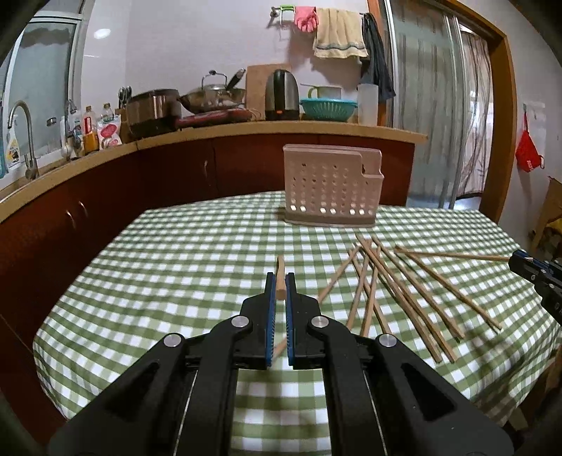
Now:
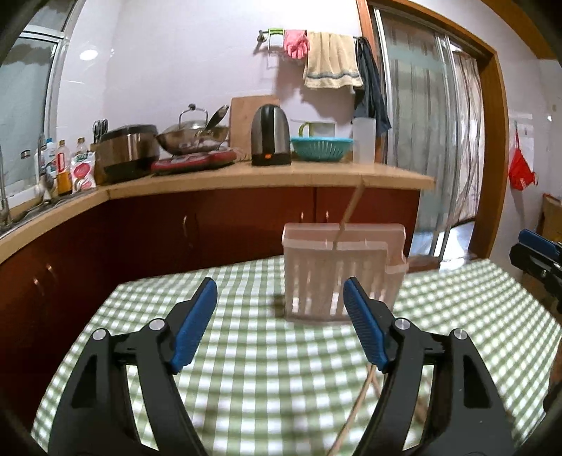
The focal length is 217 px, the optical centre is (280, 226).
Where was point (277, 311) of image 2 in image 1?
[279, 216]
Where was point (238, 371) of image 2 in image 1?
[243, 250]
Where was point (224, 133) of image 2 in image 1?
[241, 95]
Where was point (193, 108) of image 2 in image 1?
[214, 73]
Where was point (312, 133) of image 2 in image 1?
[319, 95]
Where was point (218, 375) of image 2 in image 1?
[226, 252]
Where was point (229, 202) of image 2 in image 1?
[244, 147]
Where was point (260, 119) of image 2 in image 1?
[272, 81]
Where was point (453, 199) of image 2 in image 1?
[459, 169]
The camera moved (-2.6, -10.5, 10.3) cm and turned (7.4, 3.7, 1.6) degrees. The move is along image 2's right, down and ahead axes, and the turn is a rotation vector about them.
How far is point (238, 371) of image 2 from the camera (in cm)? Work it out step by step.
In image 1: (243, 250)
Lens distortion: too large to triangulate
Depth by eye ≈ 23.4 cm
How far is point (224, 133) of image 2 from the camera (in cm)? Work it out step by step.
In image 1: (241, 95)
Lens distortion: too large to triangulate
Depth by eye ≈ 82.5 cm
